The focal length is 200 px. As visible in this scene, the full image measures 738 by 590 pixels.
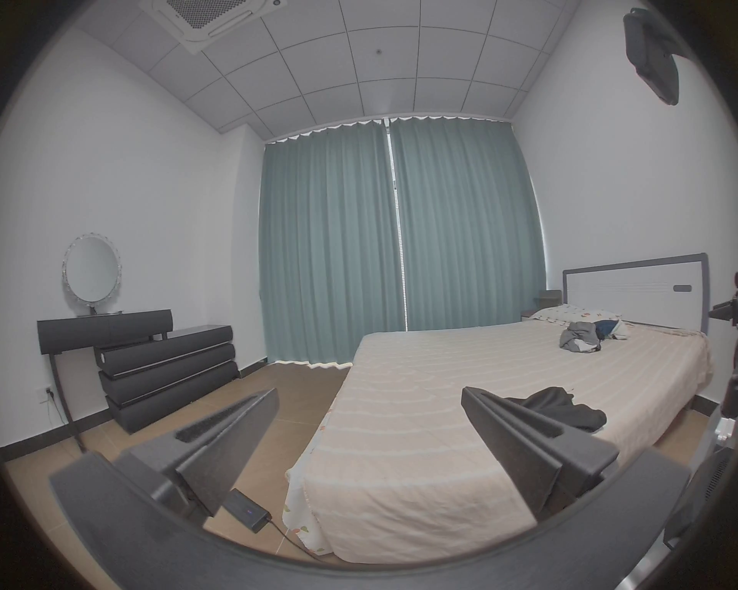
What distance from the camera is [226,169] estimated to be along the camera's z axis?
1.718m

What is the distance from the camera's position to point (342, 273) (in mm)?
2061

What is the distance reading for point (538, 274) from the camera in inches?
71.71

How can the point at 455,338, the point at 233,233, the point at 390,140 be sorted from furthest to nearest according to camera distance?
the point at 390,140, the point at 233,233, the point at 455,338

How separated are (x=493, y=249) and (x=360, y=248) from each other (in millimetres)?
1414

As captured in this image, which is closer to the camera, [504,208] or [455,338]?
[455,338]

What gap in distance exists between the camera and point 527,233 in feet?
5.934

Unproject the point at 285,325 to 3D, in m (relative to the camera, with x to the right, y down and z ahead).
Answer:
(-0.936, 0.346, 2.160)

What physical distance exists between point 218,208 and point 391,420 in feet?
7.985

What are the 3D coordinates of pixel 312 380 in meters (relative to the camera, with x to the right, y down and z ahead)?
(-0.514, 0.796, 1.731)

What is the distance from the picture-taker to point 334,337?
2.098 meters

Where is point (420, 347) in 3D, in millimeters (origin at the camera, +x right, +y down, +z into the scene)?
(328, 326, 1200)

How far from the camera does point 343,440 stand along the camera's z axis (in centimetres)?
40.5

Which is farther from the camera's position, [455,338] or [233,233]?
[233,233]

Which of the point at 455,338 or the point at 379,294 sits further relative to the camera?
the point at 379,294

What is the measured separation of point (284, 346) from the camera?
2174 millimetres

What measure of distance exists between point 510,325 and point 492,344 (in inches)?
26.06

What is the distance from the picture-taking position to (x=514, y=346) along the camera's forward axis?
0.960 metres

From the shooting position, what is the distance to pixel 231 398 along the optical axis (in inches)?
51.28

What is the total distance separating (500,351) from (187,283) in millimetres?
2586

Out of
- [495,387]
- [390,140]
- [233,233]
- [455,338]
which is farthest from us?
[390,140]

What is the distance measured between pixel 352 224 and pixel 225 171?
1.609m

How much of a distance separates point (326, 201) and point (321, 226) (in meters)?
0.291
